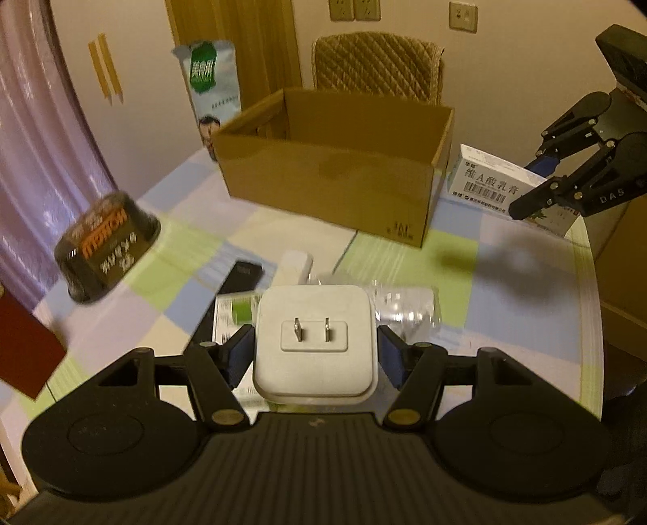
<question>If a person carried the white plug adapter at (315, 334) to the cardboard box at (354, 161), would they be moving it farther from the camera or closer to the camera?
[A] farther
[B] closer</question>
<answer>[A] farther</answer>
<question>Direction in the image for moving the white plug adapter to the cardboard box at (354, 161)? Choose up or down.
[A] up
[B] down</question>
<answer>[A] up</answer>
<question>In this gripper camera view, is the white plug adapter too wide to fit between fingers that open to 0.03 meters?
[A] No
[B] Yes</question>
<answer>[B] Yes</answer>
